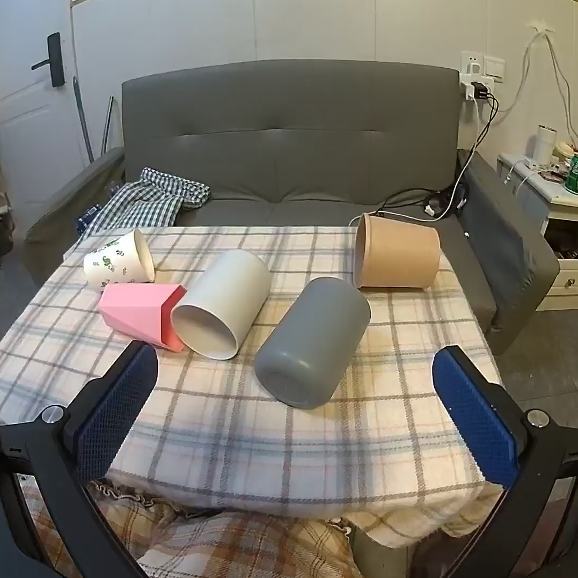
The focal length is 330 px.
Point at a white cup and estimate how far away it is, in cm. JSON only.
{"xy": [217, 309], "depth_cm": 27.6}
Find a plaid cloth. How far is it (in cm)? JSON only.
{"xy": [381, 456], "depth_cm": 21.6}
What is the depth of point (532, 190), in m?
0.831
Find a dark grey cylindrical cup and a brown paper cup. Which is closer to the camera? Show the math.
Dark grey cylindrical cup: pixel (304, 357), depth ≈ 23.3 cm
Brown paper cup: pixel (396, 253), depth ≈ 34.4 cm
Compare the depths: 23.3 < 34.4
Closer to the camera: dark grey cylindrical cup
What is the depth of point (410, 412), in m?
0.248
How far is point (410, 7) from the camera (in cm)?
81.6
